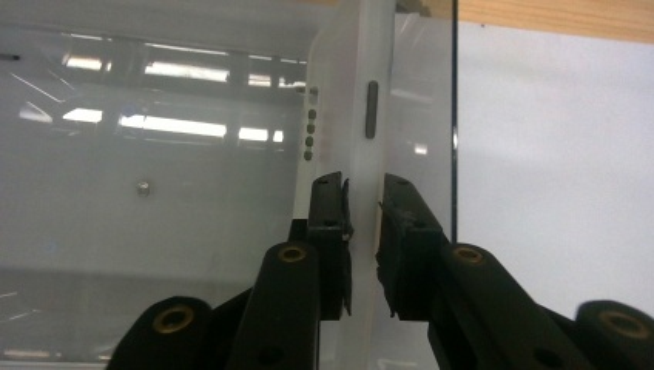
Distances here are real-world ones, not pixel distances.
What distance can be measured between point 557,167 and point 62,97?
11.04 inches

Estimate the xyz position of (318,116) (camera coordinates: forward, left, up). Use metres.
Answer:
(0.184, 0.004, 0.037)

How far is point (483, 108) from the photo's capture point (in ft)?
0.659

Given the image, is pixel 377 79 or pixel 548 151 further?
pixel 548 151

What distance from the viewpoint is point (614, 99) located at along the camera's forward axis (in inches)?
8.37

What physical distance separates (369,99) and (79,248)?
0.161 metres

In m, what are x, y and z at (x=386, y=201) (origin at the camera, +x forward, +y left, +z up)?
(0.090, -0.016, -0.004)

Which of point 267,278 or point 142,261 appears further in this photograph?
point 142,261

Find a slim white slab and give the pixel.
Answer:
(360, 111)

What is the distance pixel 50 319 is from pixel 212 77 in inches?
5.61

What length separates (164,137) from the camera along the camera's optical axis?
17.6cm

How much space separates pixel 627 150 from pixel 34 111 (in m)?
0.340

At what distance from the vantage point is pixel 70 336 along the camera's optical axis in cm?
15.7

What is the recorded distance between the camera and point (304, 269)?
0.219ft

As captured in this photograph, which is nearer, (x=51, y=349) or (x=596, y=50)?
(x=51, y=349)

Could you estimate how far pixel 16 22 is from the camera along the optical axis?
0.581ft

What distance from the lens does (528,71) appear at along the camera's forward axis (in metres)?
0.209

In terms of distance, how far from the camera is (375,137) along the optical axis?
9.0 cm
